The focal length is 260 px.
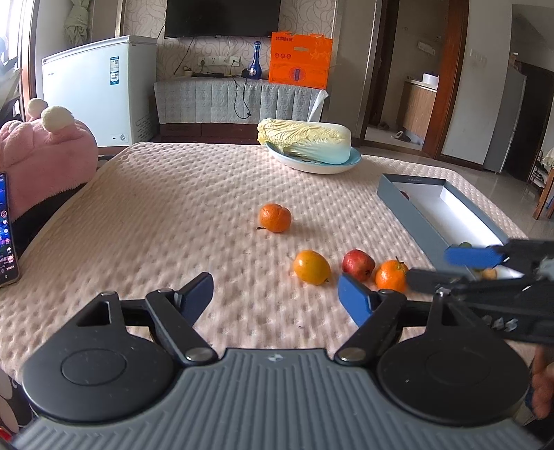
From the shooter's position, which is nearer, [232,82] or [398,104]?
[232,82]

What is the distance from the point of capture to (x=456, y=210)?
0.427 metres

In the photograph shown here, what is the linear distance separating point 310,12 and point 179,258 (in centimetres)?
224.1

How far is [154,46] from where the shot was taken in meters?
1.561

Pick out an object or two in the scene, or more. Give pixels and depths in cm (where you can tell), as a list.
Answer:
- light blue oval plate (352, 163): 49.0 cm
- fluffy pink plush cushion (45, 163)

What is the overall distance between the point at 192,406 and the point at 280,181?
0.425m

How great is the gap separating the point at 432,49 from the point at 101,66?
4.017 m

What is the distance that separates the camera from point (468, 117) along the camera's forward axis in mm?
2140

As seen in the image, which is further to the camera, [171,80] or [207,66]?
[207,66]

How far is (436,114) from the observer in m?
2.285

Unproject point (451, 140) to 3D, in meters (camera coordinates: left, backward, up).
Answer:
(-1.955, -2.319, 0.855)

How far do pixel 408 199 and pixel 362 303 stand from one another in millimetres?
307

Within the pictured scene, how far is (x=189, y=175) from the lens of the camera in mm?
440

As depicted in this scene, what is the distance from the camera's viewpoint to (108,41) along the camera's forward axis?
43.36 inches

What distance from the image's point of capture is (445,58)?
1929 mm

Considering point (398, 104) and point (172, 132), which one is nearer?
point (172, 132)

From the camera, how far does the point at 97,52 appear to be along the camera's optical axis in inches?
44.36

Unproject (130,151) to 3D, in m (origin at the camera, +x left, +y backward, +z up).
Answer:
(0.334, -0.512, 0.150)
